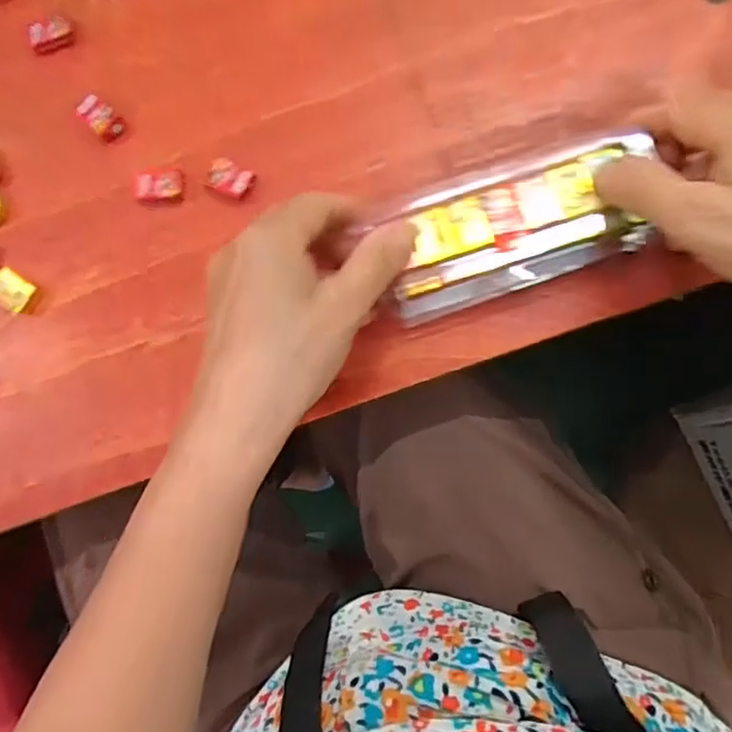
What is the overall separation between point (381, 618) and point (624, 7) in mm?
364

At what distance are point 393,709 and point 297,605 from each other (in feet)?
0.39

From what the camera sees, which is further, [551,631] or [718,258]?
[551,631]

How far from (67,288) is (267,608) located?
0.23m

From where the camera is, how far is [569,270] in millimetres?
304

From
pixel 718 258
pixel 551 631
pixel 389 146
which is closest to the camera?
pixel 718 258

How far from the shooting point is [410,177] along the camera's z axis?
320 mm

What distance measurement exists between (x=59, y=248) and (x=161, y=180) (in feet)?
0.22

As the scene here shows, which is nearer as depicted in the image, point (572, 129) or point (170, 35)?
point (572, 129)

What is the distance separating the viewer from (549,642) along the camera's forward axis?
0.29m

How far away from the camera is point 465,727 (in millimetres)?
270

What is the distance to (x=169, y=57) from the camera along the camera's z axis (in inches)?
13.48

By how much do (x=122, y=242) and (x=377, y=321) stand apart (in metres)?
0.15

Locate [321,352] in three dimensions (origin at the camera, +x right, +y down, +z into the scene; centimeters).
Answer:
(-1.8, -0.5, 23.7)

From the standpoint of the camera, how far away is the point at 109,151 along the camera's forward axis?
343 mm

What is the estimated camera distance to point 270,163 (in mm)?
327

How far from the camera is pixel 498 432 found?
0.35m

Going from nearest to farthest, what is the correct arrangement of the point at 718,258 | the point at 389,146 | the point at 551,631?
the point at 718,258 < the point at 551,631 < the point at 389,146

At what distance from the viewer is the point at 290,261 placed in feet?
0.79

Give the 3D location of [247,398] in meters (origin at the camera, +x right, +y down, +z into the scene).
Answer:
(-0.044, 0.012, 0.220)

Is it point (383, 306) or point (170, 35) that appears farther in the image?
point (170, 35)

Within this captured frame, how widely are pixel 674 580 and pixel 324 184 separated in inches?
12.59

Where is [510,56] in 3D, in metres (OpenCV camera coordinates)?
(0.078, -0.167, 0.320)
